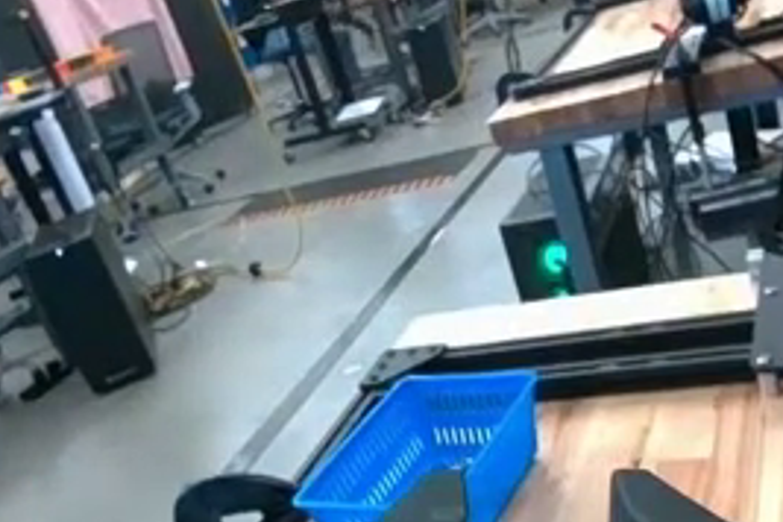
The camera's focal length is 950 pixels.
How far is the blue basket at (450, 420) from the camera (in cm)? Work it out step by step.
True size: about 13.7 cm
Edge pixels: (321, 463), (529, 463)
Size in pixels = 529 - 321 = 208 px
Depth = focal length * true size / size in pixels = 950 * 13.7 / 208 = 62.6 cm
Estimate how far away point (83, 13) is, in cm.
477.9
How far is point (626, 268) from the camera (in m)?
2.154
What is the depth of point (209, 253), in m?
4.749
